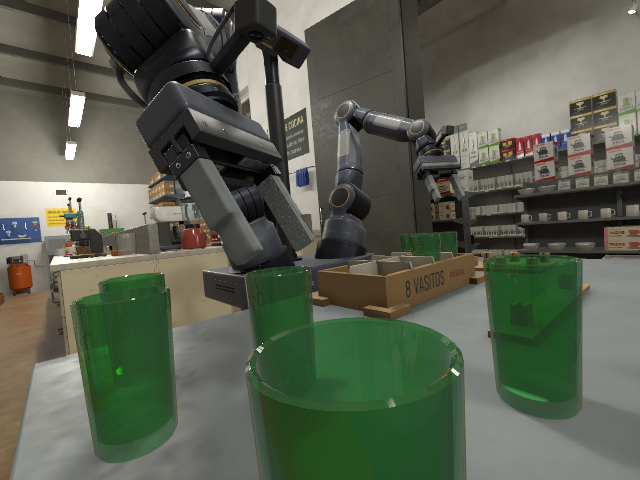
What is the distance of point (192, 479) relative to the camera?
0.163 metres

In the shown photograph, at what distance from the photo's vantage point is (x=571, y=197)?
145.70 inches

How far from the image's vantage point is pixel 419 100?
3.093 m

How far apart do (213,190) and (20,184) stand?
10.280 meters

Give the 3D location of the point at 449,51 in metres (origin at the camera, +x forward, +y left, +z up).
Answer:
(6.372, -2.676, 3.894)

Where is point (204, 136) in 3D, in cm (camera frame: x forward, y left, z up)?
(20.7, 7.8, 7.0)

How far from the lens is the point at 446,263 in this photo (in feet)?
1.717

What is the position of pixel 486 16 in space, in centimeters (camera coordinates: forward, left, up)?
(579.9, -313.1, 420.2)

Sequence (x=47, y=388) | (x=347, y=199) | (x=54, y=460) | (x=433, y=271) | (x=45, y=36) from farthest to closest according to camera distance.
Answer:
(x=45, y=36) → (x=347, y=199) → (x=433, y=271) → (x=47, y=388) → (x=54, y=460)

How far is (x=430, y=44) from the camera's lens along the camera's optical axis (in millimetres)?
6664

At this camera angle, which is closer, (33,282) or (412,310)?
(412,310)

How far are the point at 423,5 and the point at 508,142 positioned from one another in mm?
2639

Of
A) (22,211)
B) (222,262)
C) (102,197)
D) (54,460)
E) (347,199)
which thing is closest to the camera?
(54,460)

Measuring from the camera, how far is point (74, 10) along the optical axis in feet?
16.244

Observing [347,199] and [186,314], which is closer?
[347,199]

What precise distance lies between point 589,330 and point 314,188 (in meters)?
3.914

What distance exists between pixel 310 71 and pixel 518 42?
4.386 m

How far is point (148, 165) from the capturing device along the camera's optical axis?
9258 mm

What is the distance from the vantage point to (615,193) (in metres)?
3.409

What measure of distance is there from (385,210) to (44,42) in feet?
23.226

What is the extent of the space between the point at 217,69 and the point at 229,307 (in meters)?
2.158

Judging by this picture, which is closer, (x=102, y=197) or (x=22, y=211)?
(x=22, y=211)

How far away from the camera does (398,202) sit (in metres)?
3.016
